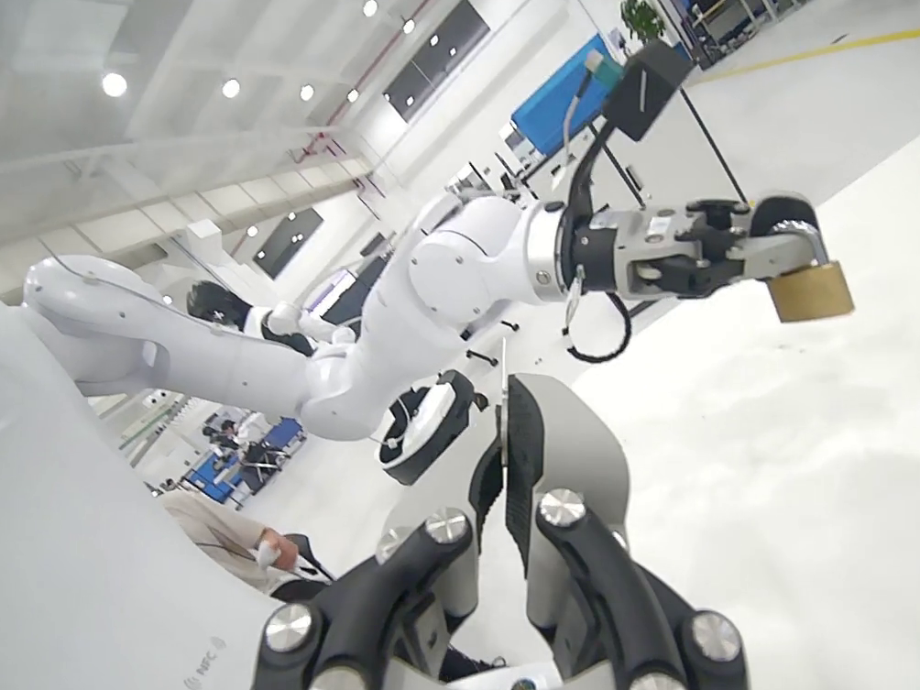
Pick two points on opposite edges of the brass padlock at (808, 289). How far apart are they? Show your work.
Physical size: about 3.2 cm
Edges: (802, 270), (819, 320)
Apparent size = sqrt((819 - 802)^2 + (320 - 270)^2) = 53 px
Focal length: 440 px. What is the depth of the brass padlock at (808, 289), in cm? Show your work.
Depth = focal length * physical size / apparent size = 440 * 3.2 / 53 = 26.6 cm
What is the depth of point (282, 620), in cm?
7.1
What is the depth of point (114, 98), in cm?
308.0
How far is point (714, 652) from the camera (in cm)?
6.6
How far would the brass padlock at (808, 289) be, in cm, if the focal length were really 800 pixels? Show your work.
Depth = focal length * physical size / apparent size = 800 * 3.2 / 53 = 48.3 cm
